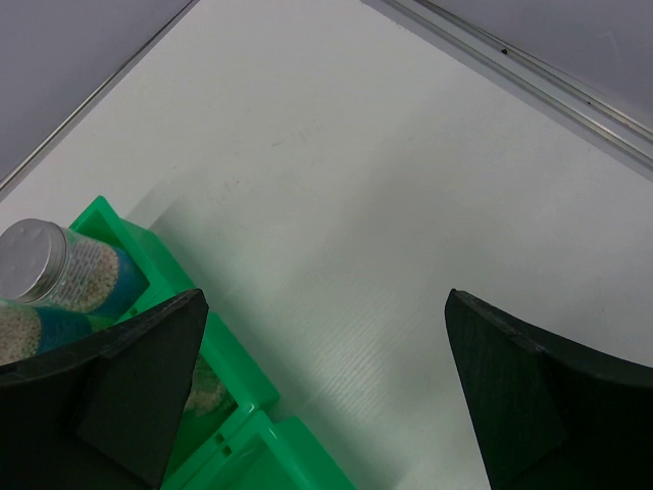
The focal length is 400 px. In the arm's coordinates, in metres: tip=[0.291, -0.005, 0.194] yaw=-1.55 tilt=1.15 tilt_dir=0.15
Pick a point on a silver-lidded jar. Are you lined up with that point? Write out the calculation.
Silver-lidded jar: pixel (53, 267)
Going straight down, the gripper lands at: (392, 331)
Offset right in the picture ~ -0.201 m
Offset up in the picture ~ 0.036 m
Picture right, in the arm's axes = (cos(yaw), sin(yaw)) = (cos(-1.55), sin(-1.55)) = (0.021, -1.000)
Picture up, in the arm's axes = (-sin(yaw), cos(yaw)) = (1.000, 0.021)
Move = offset right * picture right + offset up * picture up = -0.201 * (0.021, -1.000) + 0.036 * (1.000, 0.021) = (0.032, 0.202) m
Goal = tip + move = (0.291, -0.005) + (0.032, 0.202) = (0.323, 0.197) m
Length of the move = sqrt(0.032**2 + 0.202**2) = 0.205 m
Lined up (within 0.02 m)? 0.205 >= 0.02, so no
